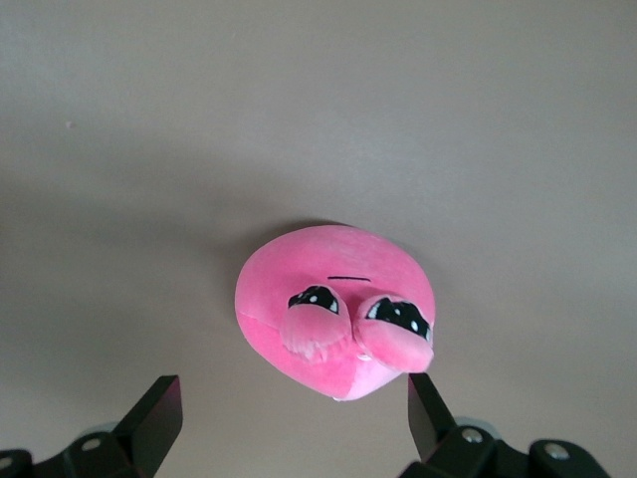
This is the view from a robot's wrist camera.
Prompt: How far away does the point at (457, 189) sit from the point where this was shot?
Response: 404 mm

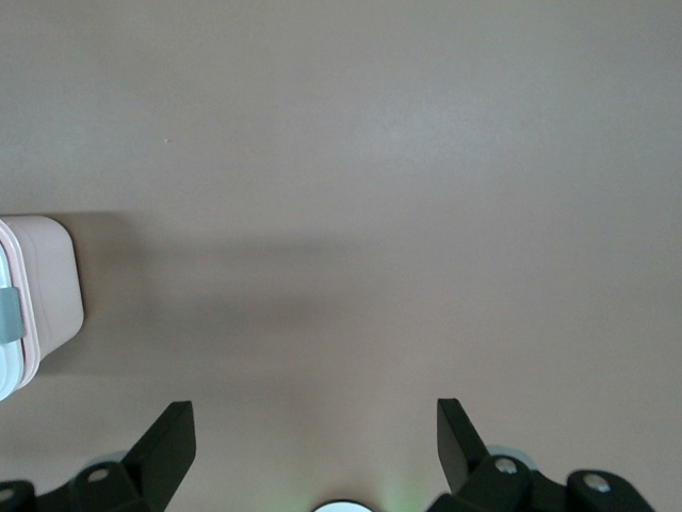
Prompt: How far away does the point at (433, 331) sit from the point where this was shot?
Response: 622 mm

